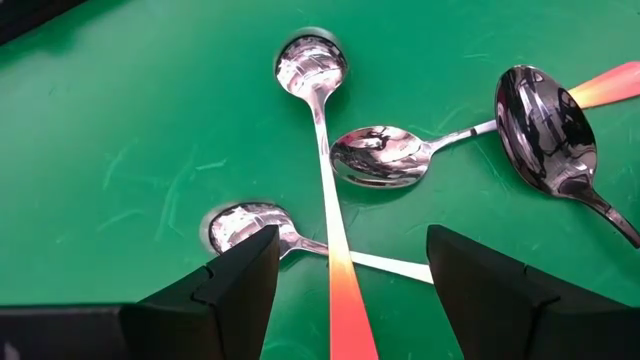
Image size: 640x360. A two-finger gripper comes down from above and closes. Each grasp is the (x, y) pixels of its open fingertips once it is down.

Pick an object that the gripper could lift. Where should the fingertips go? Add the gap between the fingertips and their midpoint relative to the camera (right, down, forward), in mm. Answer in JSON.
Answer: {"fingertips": [[366, 113], [397, 213]], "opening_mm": 54, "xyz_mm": [28, -11, 157]}

